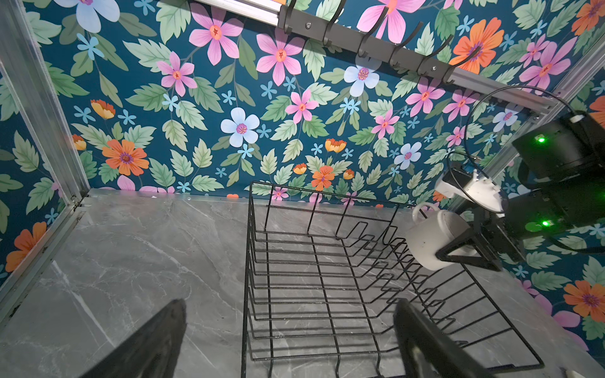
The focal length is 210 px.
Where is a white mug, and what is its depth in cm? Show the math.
Pixel: (429, 240)
Edges: (421, 265), (445, 210)
Size in pixels = sqrt((445 - 421)^2 + (265 - 210)^2) = 60 px
Actual size: about 10.5 cm
Depth = focal length * actual size / size in pixels = 210 * 10.5 / 60 = 36.8 cm
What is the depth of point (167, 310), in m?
0.084
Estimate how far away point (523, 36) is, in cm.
48.0
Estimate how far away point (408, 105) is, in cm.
54.3
